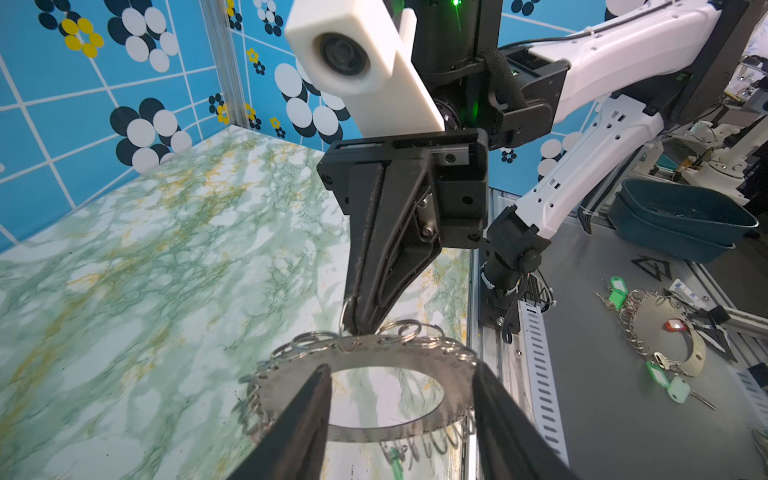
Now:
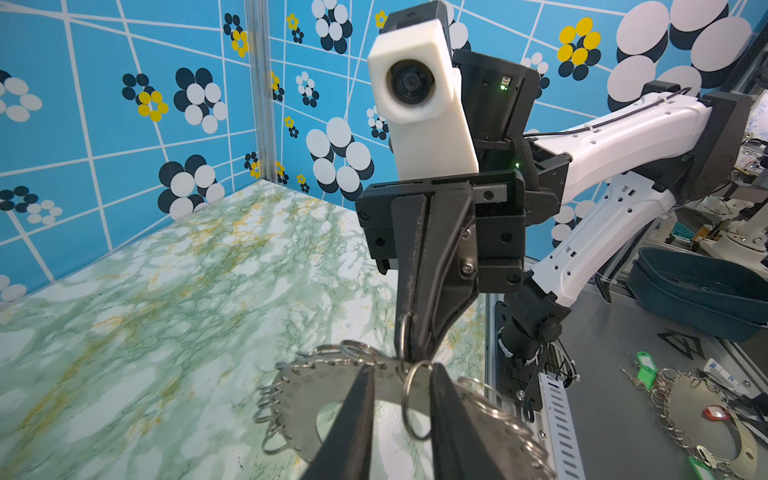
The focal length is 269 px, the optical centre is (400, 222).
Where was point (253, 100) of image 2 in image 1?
[206, 29]
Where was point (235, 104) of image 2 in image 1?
[186, 34]
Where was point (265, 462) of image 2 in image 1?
hidden
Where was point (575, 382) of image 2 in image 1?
[552, 306]
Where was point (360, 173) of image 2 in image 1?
[338, 113]
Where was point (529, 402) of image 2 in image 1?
[508, 326]
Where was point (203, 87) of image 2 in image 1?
[142, 12]
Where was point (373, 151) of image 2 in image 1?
hidden
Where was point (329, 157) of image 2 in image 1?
[302, 97]
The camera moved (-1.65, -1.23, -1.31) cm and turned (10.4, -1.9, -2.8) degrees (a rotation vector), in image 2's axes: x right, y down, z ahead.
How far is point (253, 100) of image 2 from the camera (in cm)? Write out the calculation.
In image 1: (206, 29)
Lens distortion: small, but non-square pixels can throw off triangulation
Estimated depth ~ 74.1 cm
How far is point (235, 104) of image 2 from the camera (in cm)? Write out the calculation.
In image 1: (186, 34)
Lens distortion: small, but non-square pixels can throw off triangulation
Estimated depth ~ 69.2 cm
